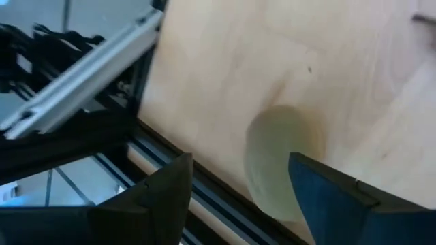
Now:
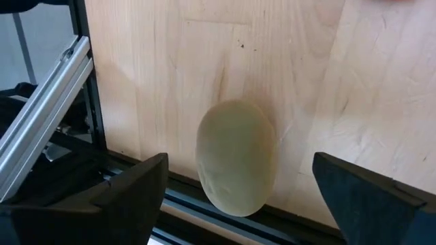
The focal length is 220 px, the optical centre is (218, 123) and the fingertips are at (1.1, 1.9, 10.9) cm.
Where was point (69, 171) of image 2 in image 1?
[100, 126]
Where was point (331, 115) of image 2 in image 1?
[370, 157]
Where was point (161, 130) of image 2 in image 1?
[199, 119]
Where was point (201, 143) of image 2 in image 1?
[250, 141]
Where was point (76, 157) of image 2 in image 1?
[109, 116]
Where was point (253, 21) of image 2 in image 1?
[329, 51]
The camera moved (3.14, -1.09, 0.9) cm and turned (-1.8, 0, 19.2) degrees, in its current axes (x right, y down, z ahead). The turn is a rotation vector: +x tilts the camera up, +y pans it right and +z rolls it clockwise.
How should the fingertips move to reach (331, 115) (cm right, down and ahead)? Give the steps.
Same point in image 1: (370, 157)
Lens distortion: small
Corrected for the turn = (370, 157) rotated by (1.8, 0, -19.2) degrees = (371, 98)
Parallax in x = 371 - 331 = 40 px
Pixels from centre = 371 - 218 = 153 px
Depth = (focal length * move right - pixels from centre * move ahead) / parallax = (220 * 3.14 - 153 * 0.9) / 40 = (690.8 - 137.7) / 40 = 553.1 / 40 = 13.8 cm
Right of the camera = (x - centre x) * depth / focal length = (331 - 218) * 13.8 / 220 = 7.1 cm
Down from the camera = (y - centre y) * depth / focal length = (115 - 123) * 13.8 / 220 = -0.5 cm
From the fingertips = (right, down, depth) - fingertips = (7.1, -0.5, 13.8) - (1.1, 1.9, 10.9) = (6.0, -2.4, 2.9) cm
Would the fingertips close on that exact spot? no
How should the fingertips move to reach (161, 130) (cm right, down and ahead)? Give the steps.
Same point in image 1: (199, 119)
Lens distortion: small
Corrected for the turn = (199, 119) rotated by (1.8, 0, -19.2) degrees = (198, 119)
Parallax in x = 198 - 161 = 37 px
Pixels from centre = 198 - 218 = -20 px
Depth = (focal length * move right - pixels from centre * move ahead) / parallax = (220 * 3.14 - (-20) * 0.9) / 37 = (690.8 - (-18)) / 37 = 708.8 / 37 = 19.2 cm
Right of the camera = (x - centre x) * depth / focal length = (161 - 218) * 19.2 / 220 = -5.0 cm
Down from the camera = (y - centre y) * depth / focal length = (130 - 123) * 19.2 / 220 = 0.6 cm
From the fingertips = (right, down, depth) - fingertips = (-5.0, 0.6, 19.2) - (1.1, 1.9, 10.9) = (-6.1, -1.3, 8.3) cm
Would the fingertips close on that exact spot? no
